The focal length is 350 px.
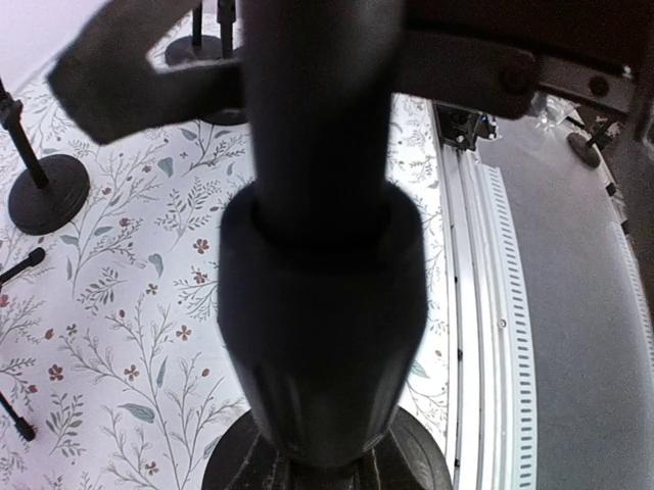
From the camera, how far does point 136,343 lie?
0.910 ft

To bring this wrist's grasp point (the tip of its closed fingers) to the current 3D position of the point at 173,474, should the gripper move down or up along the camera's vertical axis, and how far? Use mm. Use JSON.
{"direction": "down", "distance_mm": 143}

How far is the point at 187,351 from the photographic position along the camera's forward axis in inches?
11.29

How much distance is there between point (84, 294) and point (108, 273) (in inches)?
1.34

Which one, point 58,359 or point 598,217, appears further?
point 598,217

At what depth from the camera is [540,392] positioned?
33.8 centimetres

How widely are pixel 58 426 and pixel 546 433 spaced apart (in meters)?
0.51

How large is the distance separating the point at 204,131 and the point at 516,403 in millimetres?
510

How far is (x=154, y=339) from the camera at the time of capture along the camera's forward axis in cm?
28.4

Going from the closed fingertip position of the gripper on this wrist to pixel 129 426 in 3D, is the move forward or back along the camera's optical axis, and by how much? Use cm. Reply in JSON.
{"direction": "forward", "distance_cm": 14.4}

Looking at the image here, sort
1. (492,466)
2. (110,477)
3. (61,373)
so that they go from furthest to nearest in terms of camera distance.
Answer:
(492,466), (61,373), (110,477)

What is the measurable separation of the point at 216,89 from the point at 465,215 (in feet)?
1.47

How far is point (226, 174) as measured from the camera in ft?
1.31

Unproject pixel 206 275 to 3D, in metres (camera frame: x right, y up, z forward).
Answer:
(-0.115, -0.034, 0.329)

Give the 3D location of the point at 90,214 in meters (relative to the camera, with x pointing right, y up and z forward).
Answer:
(-0.260, 0.029, 0.328)

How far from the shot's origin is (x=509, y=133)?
24.28 inches

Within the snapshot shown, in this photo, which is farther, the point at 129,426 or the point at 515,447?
the point at 515,447

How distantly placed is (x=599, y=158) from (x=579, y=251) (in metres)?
0.40

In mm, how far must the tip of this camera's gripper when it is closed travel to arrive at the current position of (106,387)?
260

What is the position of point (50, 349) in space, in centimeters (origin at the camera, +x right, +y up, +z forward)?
(-25.8, -10.3, 24.8)

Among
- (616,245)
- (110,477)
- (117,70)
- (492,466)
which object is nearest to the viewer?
(117,70)

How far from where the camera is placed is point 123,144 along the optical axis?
15.25 inches

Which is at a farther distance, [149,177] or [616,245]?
[616,245]

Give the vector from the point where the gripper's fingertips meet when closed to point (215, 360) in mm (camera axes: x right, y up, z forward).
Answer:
(-97, -56, 195)

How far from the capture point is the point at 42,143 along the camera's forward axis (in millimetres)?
358

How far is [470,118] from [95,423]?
67.8 cm

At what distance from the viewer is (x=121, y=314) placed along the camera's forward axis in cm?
28.6
